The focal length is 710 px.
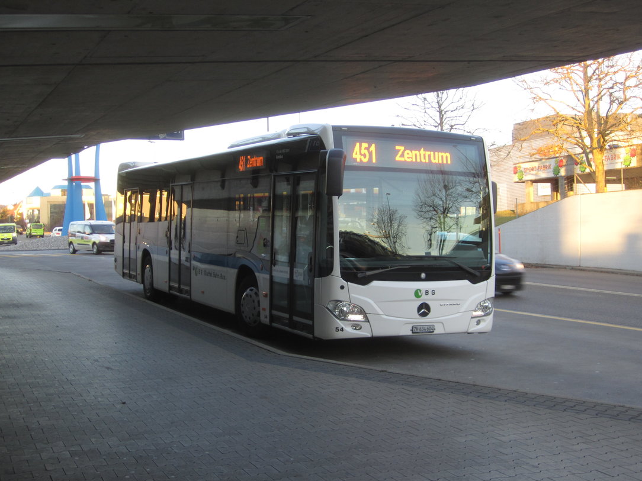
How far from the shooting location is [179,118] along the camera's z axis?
18441 mm

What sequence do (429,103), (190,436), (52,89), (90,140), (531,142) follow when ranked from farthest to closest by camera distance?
1. (531,142)
2. (429,103)
3. (90,140)
4. (52,89)
5. (190,436)

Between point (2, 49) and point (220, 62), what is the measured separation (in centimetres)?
334

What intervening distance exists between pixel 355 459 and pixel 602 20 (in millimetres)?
7432

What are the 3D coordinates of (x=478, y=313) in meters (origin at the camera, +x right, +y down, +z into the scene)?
(2.15, 1.00, 9.71)

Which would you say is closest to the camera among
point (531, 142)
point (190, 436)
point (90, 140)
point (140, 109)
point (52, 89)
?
point (190, 436)

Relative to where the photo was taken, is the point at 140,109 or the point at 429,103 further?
the point at 429,103

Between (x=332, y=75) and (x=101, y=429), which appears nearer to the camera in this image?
(x=101, y=429)

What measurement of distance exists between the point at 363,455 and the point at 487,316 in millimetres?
4851

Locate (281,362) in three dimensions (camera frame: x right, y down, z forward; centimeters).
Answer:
(-50, 152, 888)

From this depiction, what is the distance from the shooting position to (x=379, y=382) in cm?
783

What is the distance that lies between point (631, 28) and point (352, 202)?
16.3 feet

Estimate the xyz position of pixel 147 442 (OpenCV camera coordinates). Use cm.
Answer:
(-139, 161, 570)

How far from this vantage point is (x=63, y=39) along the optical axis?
9.63 m

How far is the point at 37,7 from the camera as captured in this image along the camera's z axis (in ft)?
26.4

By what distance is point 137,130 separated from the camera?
20842mm

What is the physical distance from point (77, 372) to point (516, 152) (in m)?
63.1

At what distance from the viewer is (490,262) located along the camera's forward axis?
972 cm

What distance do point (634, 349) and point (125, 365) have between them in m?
7.03

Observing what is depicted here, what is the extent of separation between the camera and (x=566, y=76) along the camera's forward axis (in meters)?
36.6

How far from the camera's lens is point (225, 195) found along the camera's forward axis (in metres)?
12.2

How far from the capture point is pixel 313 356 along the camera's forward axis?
32.3 ft
